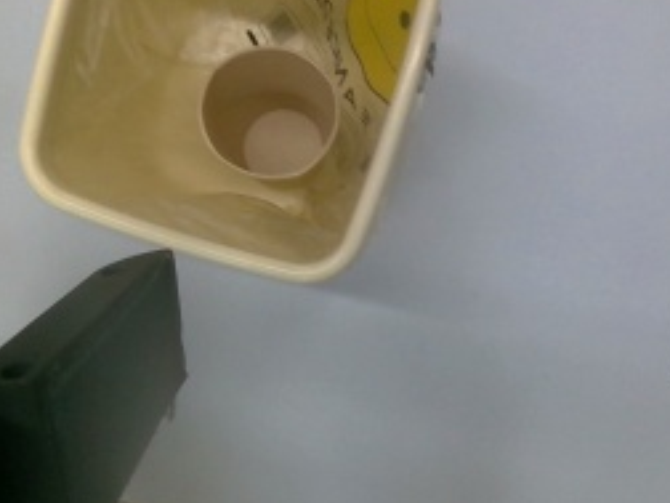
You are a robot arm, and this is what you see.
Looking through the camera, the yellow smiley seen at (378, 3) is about 289 mm away.
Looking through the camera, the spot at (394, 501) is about 428 mm away.
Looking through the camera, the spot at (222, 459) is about 429 mm away.
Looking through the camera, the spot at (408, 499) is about 427 mm away.
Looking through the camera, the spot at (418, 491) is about 425 mm away.
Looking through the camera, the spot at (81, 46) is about 267 mm away.
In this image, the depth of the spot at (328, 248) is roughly 282 mm.
